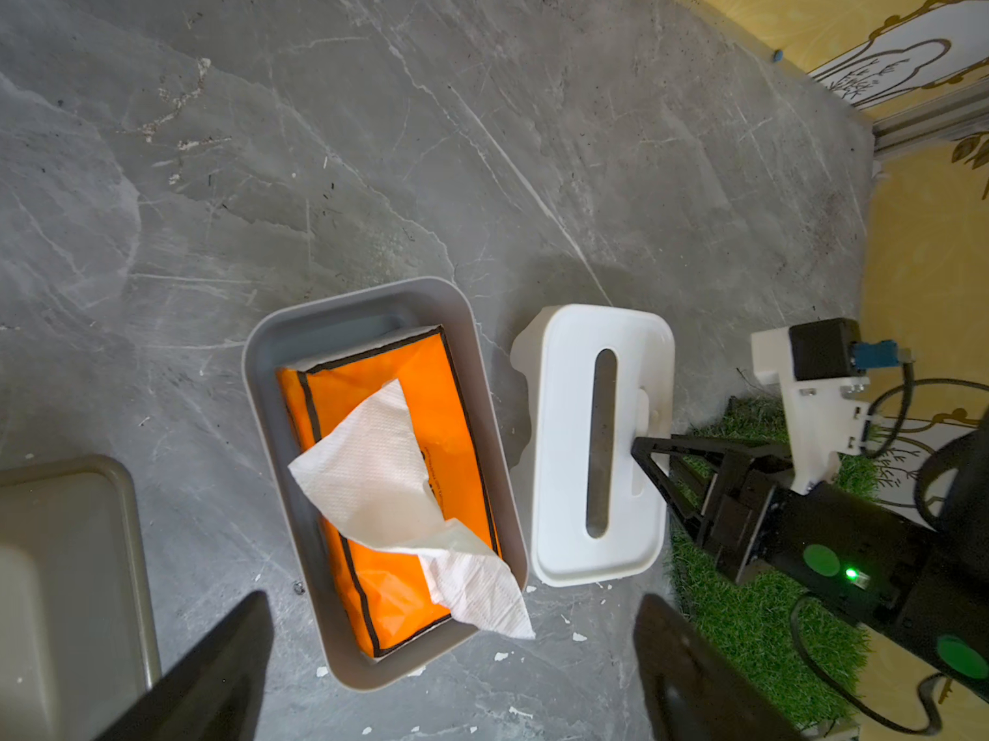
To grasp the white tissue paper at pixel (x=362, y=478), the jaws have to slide left.
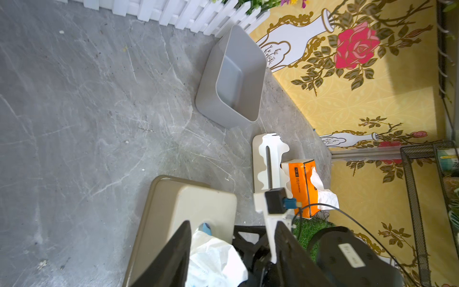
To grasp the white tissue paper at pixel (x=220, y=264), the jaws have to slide left.
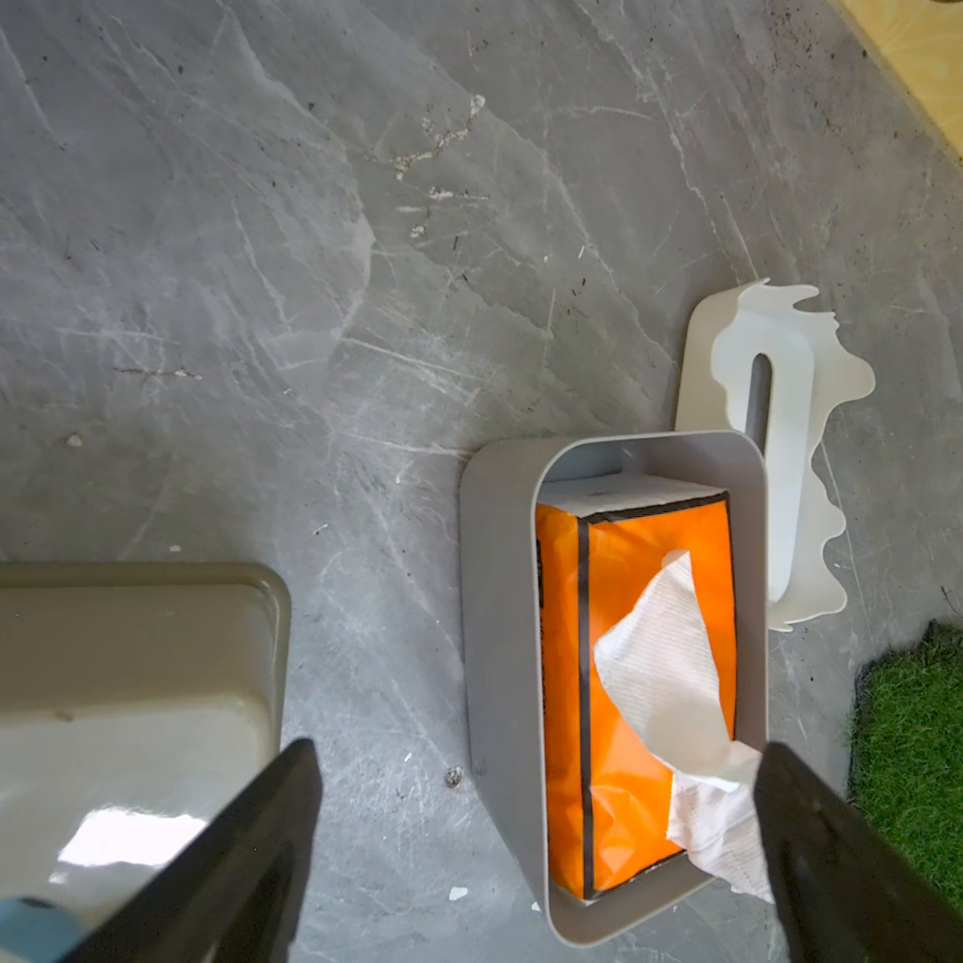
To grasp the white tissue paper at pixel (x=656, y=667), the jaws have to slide right.
